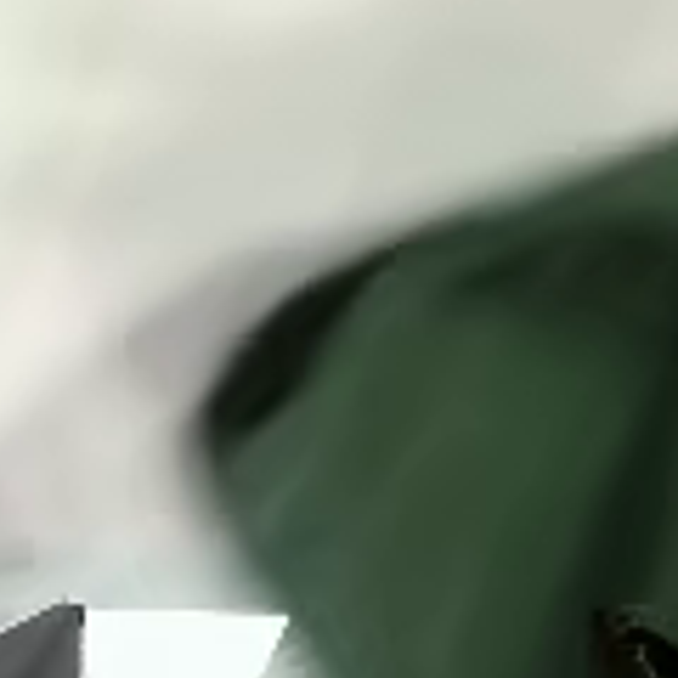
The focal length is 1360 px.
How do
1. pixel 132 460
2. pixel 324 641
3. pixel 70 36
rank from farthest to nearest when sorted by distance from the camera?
1. pixel 324 641
2. pixel 132 460
3. pixel 70 36

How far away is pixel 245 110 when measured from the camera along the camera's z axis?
6.28 inches

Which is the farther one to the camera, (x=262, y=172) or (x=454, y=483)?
(x=454, y=483)

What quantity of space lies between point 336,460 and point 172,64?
0.231 feet

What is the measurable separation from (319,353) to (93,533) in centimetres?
3.9

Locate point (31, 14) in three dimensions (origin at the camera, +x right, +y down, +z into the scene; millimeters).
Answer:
(-31, -32, 139)

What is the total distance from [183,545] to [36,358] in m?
0.04

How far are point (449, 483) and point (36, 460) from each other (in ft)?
0.25

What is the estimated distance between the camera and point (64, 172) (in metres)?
0.15

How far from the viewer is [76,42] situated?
14.3cm

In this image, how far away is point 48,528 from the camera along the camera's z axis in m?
0.17

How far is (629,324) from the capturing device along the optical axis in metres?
0.23

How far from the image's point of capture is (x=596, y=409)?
0.24 metres

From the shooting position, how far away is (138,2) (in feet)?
0.48

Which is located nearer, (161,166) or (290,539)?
(161,166)

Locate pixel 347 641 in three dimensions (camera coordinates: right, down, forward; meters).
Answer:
(0.001, 0.050, 0.222)

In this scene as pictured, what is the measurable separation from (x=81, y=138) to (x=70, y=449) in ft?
0.13

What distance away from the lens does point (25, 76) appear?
0.463ft

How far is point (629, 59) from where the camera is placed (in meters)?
0.20

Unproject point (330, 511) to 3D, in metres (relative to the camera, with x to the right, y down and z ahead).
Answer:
(-0.001, 0.026, 0.204)

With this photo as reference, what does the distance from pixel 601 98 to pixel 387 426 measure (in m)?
0.06

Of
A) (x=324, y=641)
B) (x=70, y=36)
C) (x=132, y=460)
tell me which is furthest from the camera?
(x=324, y=641)
